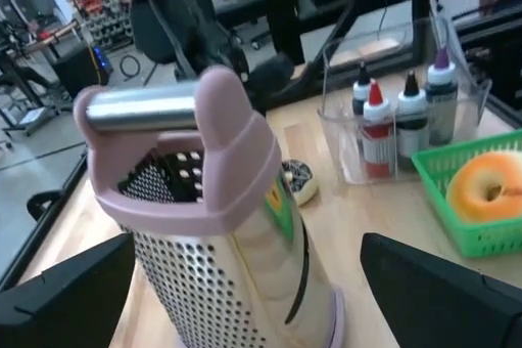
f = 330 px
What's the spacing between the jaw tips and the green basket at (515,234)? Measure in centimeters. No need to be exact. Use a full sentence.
Right now, the green basket at (515,234) is 29 centimeters from the gripper tips.
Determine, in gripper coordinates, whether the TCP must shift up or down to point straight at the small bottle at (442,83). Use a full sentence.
In the gripper's frame, pointing straight at the small bottle at (442,83) requires the gripper to move up.
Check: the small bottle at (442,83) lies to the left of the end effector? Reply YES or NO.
NO.
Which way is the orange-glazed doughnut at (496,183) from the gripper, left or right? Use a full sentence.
To reach the orange-glazed doughnut at (496,183), the hand has to go right.
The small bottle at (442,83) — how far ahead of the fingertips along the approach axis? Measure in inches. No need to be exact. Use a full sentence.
Measured along the approach axis, the fingertips are short of the small bottle at (442,83) by 12 inches.
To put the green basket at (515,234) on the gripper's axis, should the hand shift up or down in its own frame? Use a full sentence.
For pointing at the green basket at (515,234), the required vertical shift in the gripper's own frame is down.
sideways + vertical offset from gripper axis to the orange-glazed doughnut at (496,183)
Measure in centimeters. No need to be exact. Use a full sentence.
The sideways and vertical offset from the gripper's axis to the orange-glazed doughnut at (496,183) is 24 centimeters right and 4 centimeters down.
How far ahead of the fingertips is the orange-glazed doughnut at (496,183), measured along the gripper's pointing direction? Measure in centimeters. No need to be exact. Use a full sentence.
The fingertips would draw level with the orange-glazed doughnut at (496,183) after a forward move of 19 centimeters.
